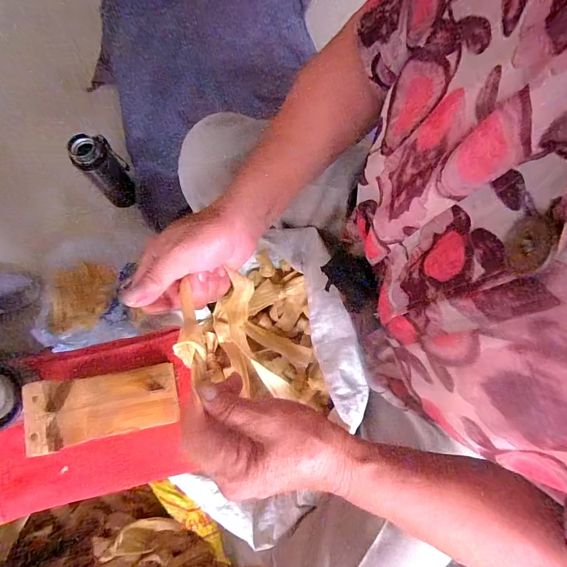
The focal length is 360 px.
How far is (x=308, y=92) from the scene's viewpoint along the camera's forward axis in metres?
0.314

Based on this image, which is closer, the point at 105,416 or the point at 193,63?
the point at 105,416

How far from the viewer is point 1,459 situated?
34.3 cm

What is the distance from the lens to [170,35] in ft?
2.252

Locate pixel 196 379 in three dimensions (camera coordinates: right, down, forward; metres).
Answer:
(-0.064, 0.071, 0.261)

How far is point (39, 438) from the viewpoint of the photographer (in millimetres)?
288

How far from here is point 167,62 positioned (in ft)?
2.309

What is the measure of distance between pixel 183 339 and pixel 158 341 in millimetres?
133

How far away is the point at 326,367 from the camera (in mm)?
423

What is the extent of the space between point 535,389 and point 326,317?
269 mm

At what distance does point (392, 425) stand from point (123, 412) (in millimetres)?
291

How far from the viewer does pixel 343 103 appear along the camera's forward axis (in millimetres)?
304

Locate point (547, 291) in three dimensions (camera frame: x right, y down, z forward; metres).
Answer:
(0.123, 0.004, 0.165)

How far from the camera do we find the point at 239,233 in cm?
30.6

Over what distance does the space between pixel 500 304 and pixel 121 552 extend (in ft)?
2.368

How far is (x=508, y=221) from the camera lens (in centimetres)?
18.1

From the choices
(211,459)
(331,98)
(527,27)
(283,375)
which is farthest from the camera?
(283,375)

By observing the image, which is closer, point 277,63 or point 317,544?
point 317,544

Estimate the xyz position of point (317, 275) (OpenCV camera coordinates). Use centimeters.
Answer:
(4.4, -1.0, 45.6)

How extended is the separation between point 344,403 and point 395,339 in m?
0.153

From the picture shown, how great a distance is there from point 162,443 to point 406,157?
34.3cm

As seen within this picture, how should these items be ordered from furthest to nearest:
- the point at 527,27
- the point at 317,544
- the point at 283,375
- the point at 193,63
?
the point at 193,63
the point at 283,375
the point at 317,544
the point at 527,27

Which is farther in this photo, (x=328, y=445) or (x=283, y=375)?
(x=283, y=375)
